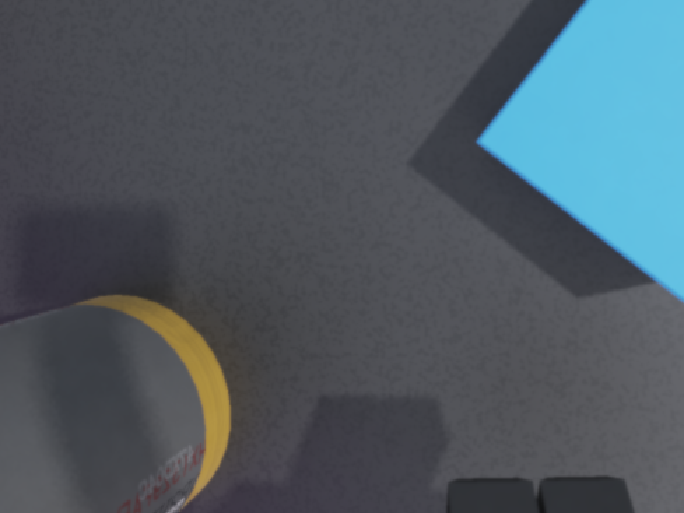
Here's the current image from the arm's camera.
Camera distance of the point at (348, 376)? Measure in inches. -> About 7.5 inches from the camera.
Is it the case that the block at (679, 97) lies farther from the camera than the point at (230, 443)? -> no
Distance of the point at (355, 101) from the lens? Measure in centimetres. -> 18.3 centimetres.
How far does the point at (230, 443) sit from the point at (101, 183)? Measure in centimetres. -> I'd say 7.7 centimetres.
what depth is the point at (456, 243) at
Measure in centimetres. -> It's about 18.1 centimetres away.
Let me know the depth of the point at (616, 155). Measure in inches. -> The depth is 5.3 inches.
